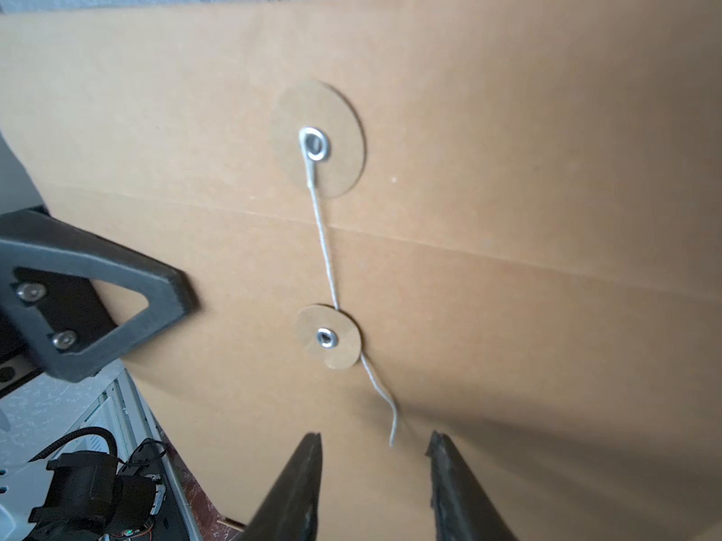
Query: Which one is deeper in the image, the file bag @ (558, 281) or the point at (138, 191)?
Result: The point at (138, 191).
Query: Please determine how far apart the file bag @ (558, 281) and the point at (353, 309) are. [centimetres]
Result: 5.2 centimetres.
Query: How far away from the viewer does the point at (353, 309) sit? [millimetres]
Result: 89 millimetres.
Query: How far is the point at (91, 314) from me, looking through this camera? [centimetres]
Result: 13.6 centimetres.
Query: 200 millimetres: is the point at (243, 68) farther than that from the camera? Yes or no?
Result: No.
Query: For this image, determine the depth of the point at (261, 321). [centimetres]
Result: 10.7 centimetres.
